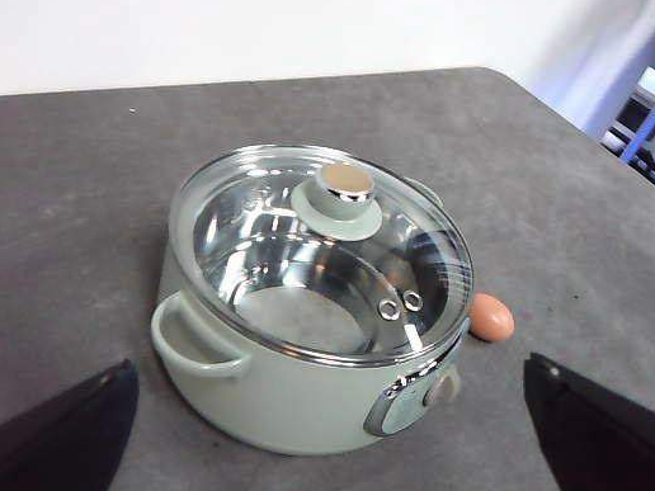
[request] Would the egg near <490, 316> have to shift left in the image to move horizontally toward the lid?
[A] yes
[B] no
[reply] A
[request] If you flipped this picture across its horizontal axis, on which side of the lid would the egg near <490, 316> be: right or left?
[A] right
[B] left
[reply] A
